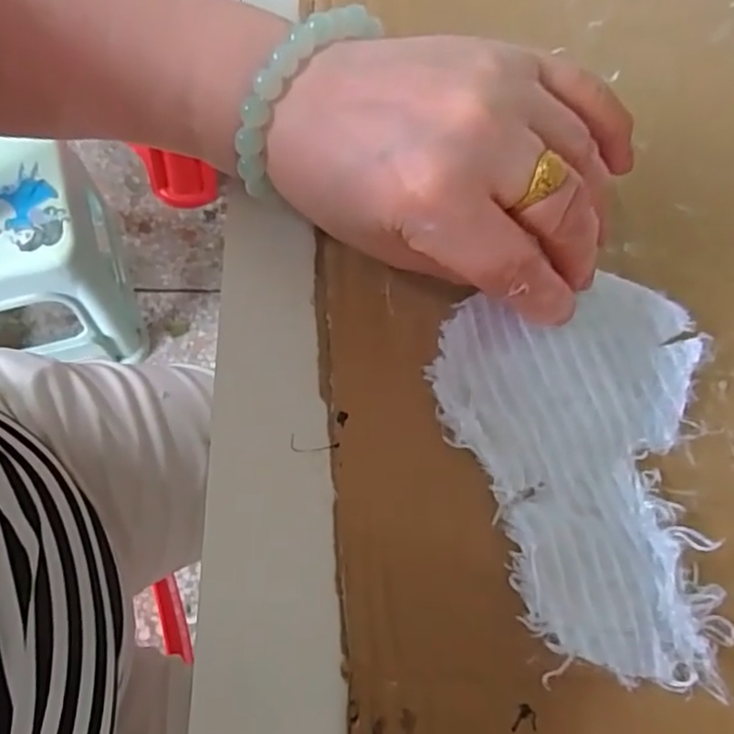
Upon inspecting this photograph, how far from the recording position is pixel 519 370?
0.844ft

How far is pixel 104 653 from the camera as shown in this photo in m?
0.311

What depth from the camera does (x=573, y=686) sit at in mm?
218

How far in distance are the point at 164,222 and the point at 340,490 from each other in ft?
3.476

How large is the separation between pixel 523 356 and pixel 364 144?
0.097 m

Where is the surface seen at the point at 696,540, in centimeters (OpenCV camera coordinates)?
(10.4, 5.7, 22.7)

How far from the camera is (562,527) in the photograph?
233mm

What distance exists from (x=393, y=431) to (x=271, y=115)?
118 millimetres

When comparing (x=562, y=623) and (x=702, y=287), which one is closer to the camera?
(x=562, y=623)

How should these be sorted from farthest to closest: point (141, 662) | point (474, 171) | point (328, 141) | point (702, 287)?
point (141, 662) → point (702, 287) → point (328, 141) → point (474, 171)

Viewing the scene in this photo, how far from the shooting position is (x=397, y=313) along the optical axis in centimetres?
26.3

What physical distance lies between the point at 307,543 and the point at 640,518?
33.0cm

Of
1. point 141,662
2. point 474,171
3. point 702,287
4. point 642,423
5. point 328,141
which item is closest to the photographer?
point 474,171

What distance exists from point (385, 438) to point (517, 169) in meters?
0.097

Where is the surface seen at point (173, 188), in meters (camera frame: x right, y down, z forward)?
(-0.352, -0.316, 1.205)

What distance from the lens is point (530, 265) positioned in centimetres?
22.0

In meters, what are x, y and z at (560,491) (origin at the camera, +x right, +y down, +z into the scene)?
(0.066, 0.044, 0.239)

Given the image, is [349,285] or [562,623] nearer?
[562,623]

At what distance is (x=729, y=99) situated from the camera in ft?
1.067

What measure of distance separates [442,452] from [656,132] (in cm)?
17.5

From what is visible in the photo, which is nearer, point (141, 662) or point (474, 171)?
point (474, 171)

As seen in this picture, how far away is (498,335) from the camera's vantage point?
0.261 m

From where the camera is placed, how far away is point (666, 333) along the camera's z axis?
0.881 ft
